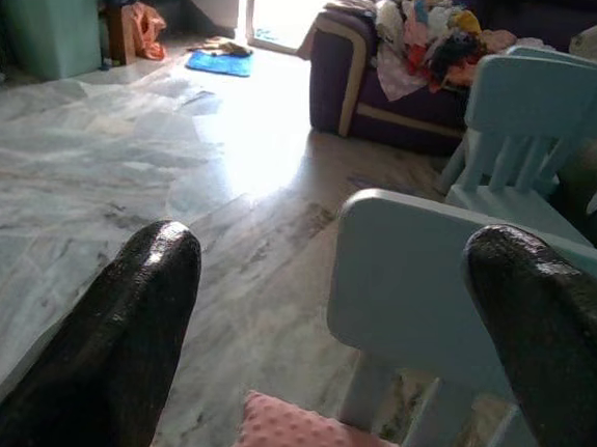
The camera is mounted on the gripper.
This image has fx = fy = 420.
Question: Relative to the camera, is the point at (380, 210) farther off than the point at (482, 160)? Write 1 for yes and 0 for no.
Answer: 0

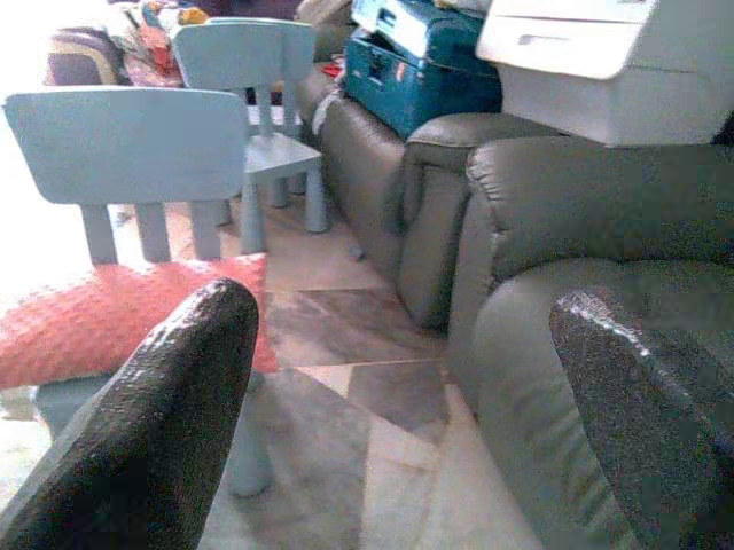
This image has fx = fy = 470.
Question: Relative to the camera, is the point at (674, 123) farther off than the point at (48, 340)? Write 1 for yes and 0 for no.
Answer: 1

